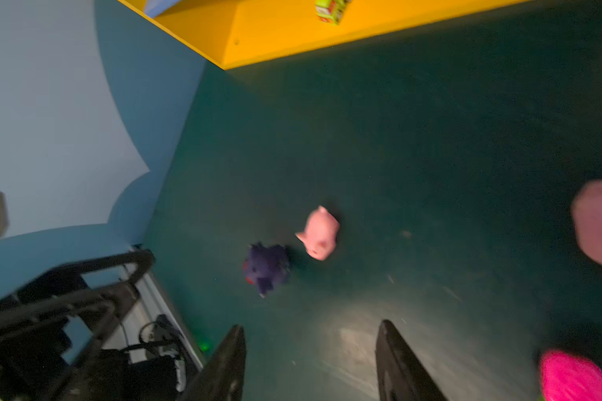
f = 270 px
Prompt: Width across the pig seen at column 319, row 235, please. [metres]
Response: I'd say 0.041 metres.

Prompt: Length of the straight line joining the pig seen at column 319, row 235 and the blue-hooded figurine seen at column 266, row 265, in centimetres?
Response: Just about 6.0 centimetres.

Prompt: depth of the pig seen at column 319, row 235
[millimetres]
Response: 263 millimetres, roughly.

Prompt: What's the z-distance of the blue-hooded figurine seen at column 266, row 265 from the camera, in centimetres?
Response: I'd say 26.8 centimetres.

